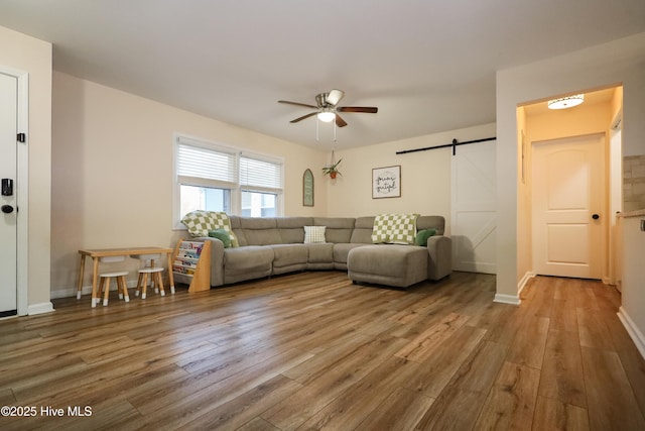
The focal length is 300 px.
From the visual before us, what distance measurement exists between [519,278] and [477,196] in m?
1.74

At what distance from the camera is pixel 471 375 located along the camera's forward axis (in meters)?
1.52

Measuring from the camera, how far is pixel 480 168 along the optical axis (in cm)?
477

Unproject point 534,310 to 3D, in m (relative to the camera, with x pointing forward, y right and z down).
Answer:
(2.69, 1.93, 0.86)

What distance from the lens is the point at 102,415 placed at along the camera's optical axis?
1185 mm

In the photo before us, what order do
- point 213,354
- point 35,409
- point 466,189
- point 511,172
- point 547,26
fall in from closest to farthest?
point 35,409 < point 213,354 < point 547,26 < point 511,172 < point 466,189

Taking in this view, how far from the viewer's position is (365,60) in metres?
2.82

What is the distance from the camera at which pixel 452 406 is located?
4.14 ft

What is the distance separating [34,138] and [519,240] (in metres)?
4.78

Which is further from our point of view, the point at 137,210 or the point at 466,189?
the point at 466,189

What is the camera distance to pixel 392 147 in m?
5.80

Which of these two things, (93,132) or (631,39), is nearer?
(631,39)

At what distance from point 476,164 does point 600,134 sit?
1502 mm

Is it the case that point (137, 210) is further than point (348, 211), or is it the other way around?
point (348, 211)

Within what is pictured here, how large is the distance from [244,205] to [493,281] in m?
4.01

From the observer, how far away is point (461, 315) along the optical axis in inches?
99.7

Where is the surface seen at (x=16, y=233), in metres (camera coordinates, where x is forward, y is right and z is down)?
(2.45, -2.53, 0.15)

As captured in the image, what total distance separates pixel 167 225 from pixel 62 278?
47.2 inches

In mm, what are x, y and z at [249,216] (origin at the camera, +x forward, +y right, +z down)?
(5156, -1275, 18)

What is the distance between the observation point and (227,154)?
479cm

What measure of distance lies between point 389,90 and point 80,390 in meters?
3.67

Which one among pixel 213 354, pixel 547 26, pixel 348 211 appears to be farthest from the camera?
pixel 348 211

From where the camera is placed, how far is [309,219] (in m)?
5.72
